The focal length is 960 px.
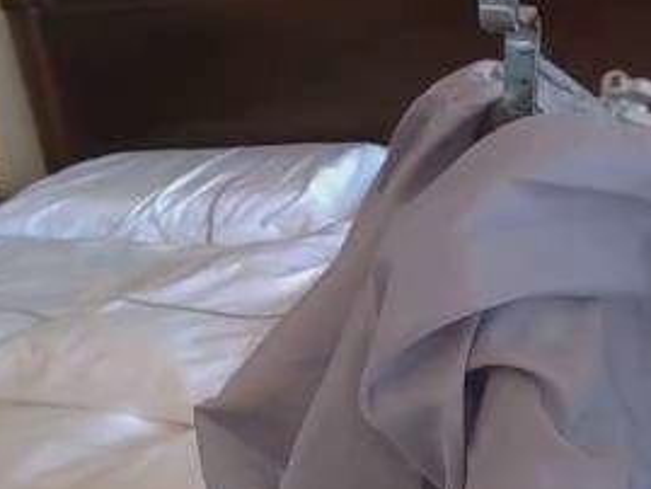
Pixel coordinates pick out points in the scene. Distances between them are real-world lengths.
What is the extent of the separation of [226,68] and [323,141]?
25.8cm

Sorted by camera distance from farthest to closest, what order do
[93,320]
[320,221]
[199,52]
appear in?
[199,52]
[320,221]
[93,320]

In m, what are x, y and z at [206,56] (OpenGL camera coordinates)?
(-0.244, 0.393, -2.126)

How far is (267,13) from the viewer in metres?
2.026

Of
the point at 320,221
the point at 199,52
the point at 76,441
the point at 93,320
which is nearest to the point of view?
the point at 76,441

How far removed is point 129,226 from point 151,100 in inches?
18.95

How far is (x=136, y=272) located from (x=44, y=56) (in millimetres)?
1054

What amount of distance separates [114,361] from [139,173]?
3.136 feet

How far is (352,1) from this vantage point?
6.346 ft

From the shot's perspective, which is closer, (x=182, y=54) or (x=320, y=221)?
(x=320, y=221)

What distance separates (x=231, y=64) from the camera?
82.89 inches

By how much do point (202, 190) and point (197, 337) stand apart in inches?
29.76

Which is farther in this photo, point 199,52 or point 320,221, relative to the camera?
point 199,52

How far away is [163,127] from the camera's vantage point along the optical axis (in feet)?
7.358

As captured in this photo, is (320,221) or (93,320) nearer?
(93,320)

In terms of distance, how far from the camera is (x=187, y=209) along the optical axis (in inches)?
71.19

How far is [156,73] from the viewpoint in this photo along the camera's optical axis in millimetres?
2202

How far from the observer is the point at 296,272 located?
124.1 centimetres

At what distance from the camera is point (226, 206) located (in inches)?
69.80

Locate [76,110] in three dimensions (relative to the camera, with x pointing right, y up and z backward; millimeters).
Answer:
(-564, 302, -2333)

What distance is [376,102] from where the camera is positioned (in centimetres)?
198.3

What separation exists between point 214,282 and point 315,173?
57.8cm

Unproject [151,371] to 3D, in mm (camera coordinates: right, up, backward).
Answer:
(-189, -141, -1075)
